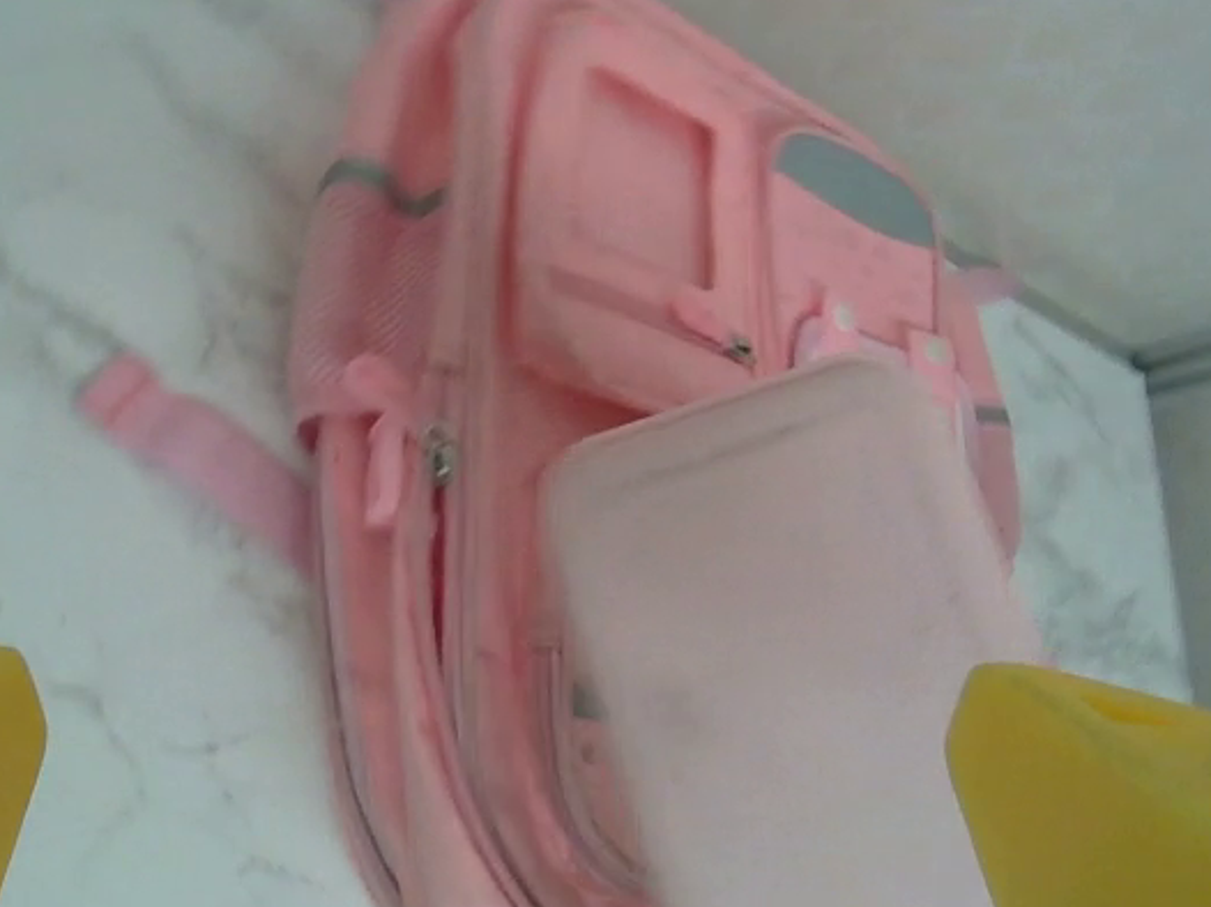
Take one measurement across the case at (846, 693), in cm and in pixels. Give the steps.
Physical size ≈ 9.7 cm
Edge pixels: (618, 765), (1032, 636)
Apparent size = sqrt((1032 - 618)^2 + (765 - 636)^2) = 434 px
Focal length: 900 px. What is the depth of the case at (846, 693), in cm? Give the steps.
Depth = focal length * physical size / apparent size = 900 * 9.7 / 434 = 20.1 cm
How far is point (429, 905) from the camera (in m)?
0.235
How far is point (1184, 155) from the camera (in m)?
0.498
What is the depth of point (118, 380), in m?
0.300
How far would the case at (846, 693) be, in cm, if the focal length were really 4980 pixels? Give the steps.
Depth = focal length * physical size / apparent size = 4980 * 9.7 / 434 = 111.3 cm
